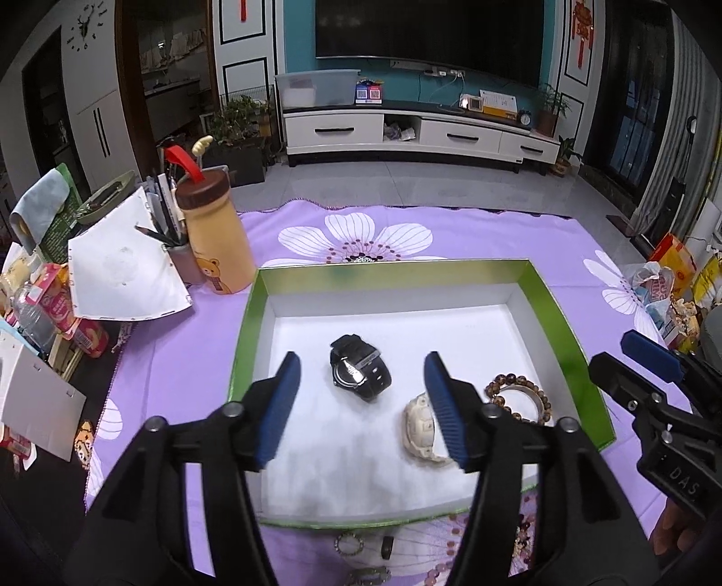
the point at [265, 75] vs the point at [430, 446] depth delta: 1.21 m
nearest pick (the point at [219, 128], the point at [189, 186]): the point at [189, 186]
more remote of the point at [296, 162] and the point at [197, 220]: the point at [296, 162]
